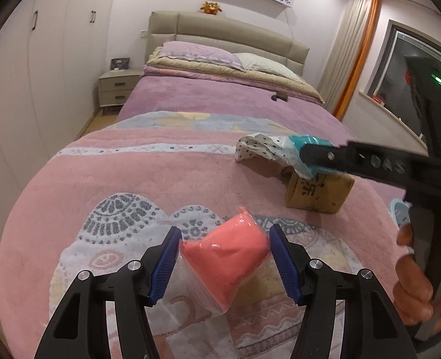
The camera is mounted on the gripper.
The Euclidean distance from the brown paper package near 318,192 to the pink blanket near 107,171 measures 9.1 in.
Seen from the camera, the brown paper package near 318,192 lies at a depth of 7.1 in.
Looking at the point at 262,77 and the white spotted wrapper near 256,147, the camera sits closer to the white spotted wrapper near 256,147.
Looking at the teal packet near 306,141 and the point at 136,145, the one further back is the point at 136,145.
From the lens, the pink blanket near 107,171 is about 6.7 in away.
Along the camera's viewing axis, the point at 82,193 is 5.7 in out.
